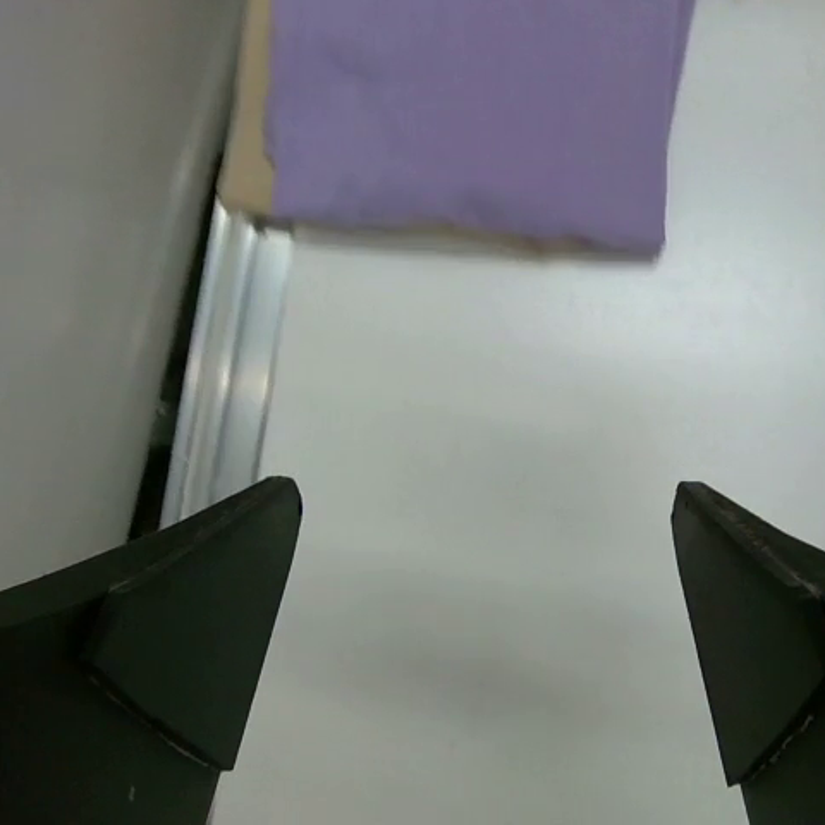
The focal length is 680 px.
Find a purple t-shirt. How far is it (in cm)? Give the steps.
Location: (494, 116)
Endpoints: (269, 106), (669, 127)
Size in the image = sqrt((669 - 269)^2 + (127 - 106)^2) = 401 px
Real size ≈ 23.5 cm
Depth = focal length * real size / size in the image = 680 * 23.5 / 401 = 39.9 cm
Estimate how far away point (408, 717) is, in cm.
43.6
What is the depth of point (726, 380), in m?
0.41
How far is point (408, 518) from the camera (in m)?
0.43
